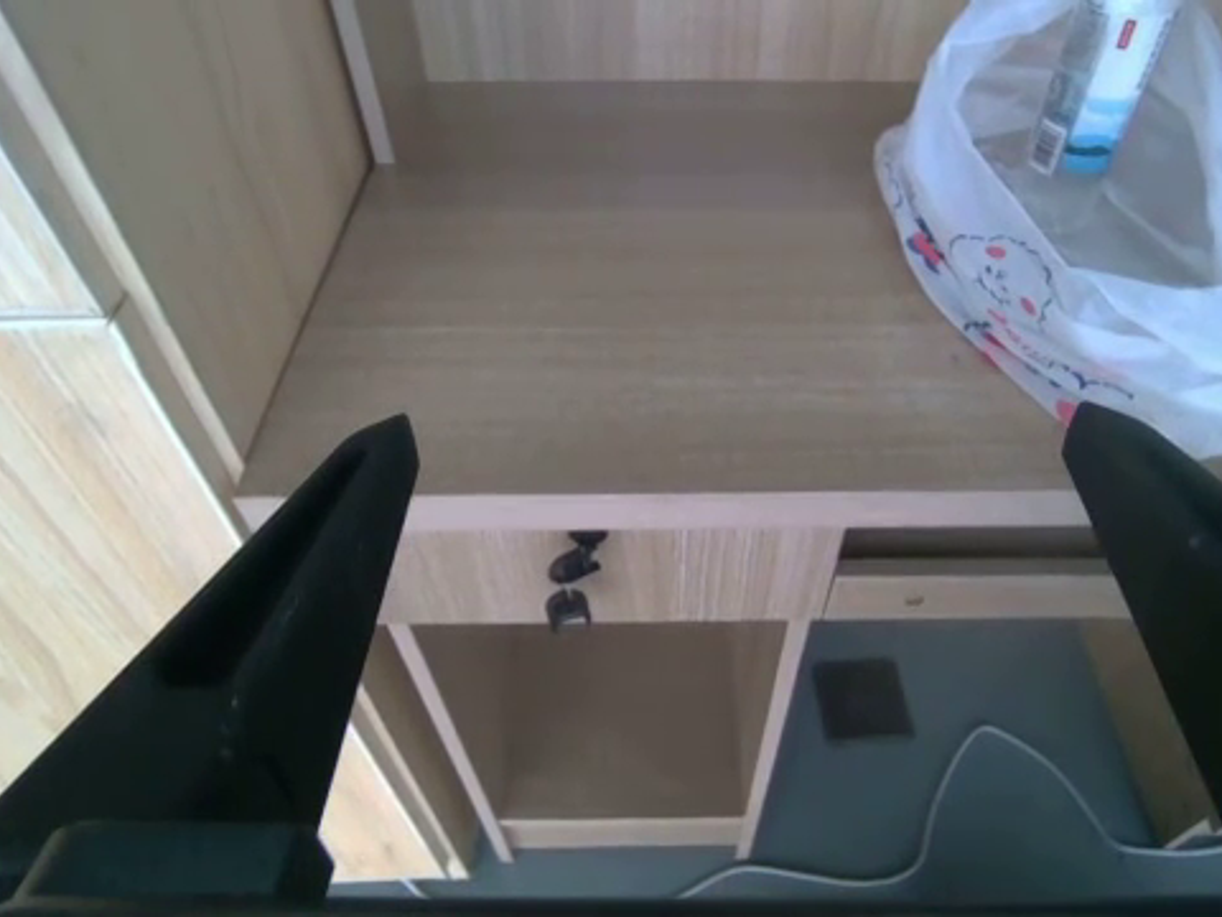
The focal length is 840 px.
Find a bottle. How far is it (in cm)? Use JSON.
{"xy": [1103, 100], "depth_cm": 51.6}
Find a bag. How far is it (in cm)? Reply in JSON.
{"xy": [1108, 278], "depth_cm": 40.2}
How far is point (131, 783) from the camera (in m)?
0.072
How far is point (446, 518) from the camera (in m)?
0.432
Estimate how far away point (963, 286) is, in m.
0.488
